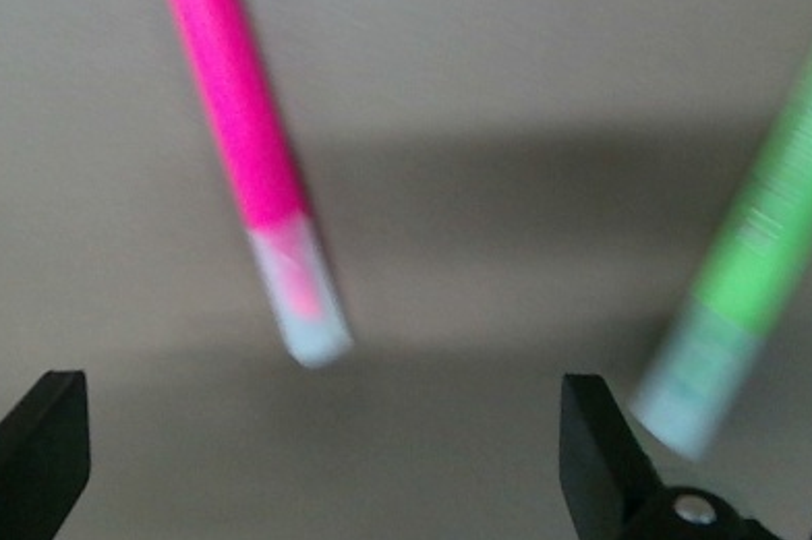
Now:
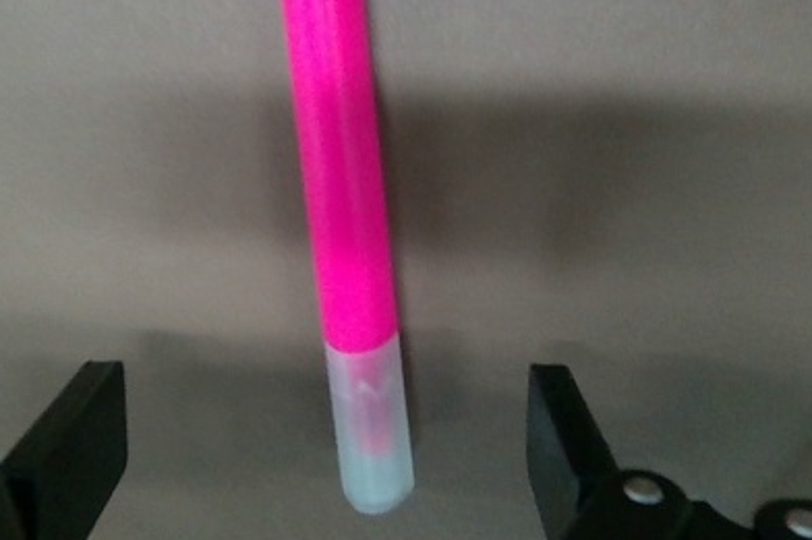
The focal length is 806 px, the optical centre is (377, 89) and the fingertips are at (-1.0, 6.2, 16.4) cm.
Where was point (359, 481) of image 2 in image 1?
[297, 339]
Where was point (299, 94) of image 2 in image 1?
[185, 34]
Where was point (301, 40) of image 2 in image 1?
out of view
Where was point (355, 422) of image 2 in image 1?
[285, 290]
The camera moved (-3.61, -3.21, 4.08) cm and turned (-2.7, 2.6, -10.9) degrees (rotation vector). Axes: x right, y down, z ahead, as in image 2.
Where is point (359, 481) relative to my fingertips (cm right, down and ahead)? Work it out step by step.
In image 1: (297, 339)
Lens distortion: small
With the camera's turn undone = (297, 339) rotated by (2.7, -2.6, 10.9) degrees = (219, 277)
Disparity in y = 277 - 481 = -204 px
Pixels from centre = 277 - 89 = 188 px
Depth = (focal length * move down - pixels from centre * move ahead) / disparity = (806 * (-3.21) - 188 * 4.08) / (-204) = (-2587.26 - 767.04) / (-204) = -3354.3 / (-204) = 16.4 cm
Right of the camera = (x - centre x) * depth / focal length = (359 - 377) * 16.4 / 806 = -0.4 cm
Down from the camera = (y - centre y) * depth / focal length = (481 - 89) * 16.4 / 806 = 8.0 cm
From the fingertips = (right, down, depth) - fingertips = (-0.4, 8.0, 16.4) - (-1.0, 6.2, 16.4) = (0.6, 1.8, 0.0) cm
Between the fingers? no
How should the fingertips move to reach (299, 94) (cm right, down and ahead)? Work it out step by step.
In image 1: (185, 34)
Lens distortion: small
With the camera's turn undone = (185, 34) rotated by (2.7, -2.6, 10.9) degrees = (163, -44)
Disparity in y = -44 - 94 = -138 px
Pixels from centre = -44 - 89 = -133 px
Depth = (focal length * move down - pixels from centre * move ahead) / disparity = (806 * (-3.21) - (-133) * 4.08) / (-138) = (-2587.26 - (-542.64)) / (-138) = -2044.62 / (-138) = 14.8 cm
Right of the camera = (x - centre x) * depth / focal length = (299 - 377) * 14.8 / 806 = -1.4 cm
Down from the camera = (y - centre y) * depth / focal length = (94 - 89) * 14.8 / 806 = 0.1 cm
From the fingertips = (right, down, depth) - fingertips = (-1.4, 0.1, 14.8) - (-1.0, 6.2, 16.4) = (-0.4, -6.1, -1.6) cm
Between the fingers? no
